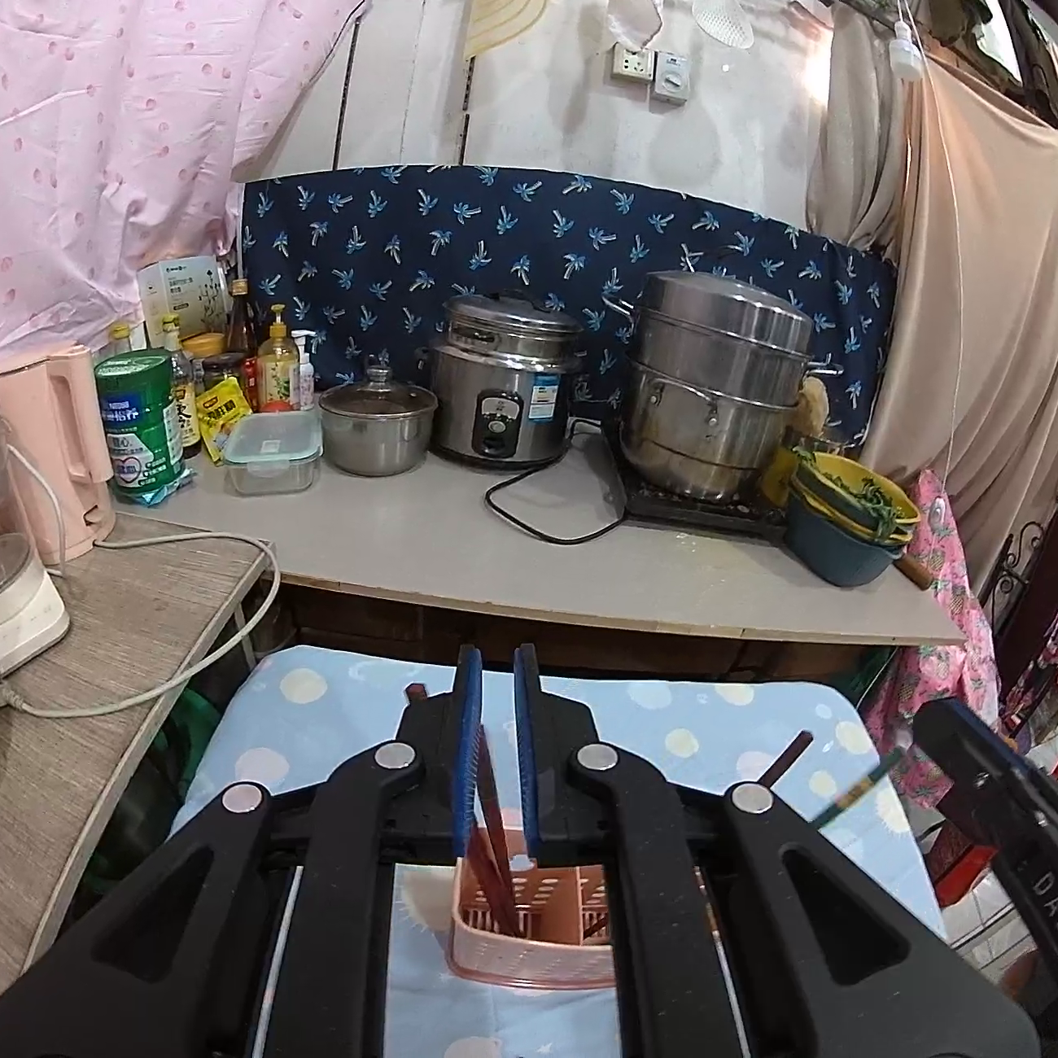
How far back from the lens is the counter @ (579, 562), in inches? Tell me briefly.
In camera coordinates, the counter @ (579, 562) has a depth of 24.5 in.
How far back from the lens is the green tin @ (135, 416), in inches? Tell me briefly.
In camera coordinates, the green tin @ (135, 416) has a depth of 20.8 in.
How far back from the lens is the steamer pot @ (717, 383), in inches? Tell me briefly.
In camera coordinates, the steamer pot @ (717, 383) has a depth of 24.2 in.
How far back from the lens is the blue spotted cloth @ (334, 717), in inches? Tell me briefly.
In camera coordinates, the blue spotted cloth @ (334, 717) has a depth of 16.5 in.
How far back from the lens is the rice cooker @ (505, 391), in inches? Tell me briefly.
In camera coordinates, the rice cooker @ (505, 391) has a depth of 28.8 in.
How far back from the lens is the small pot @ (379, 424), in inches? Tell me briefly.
In camera coordinates, the small pot @ (379, 424) has a depth of 27.9 in.
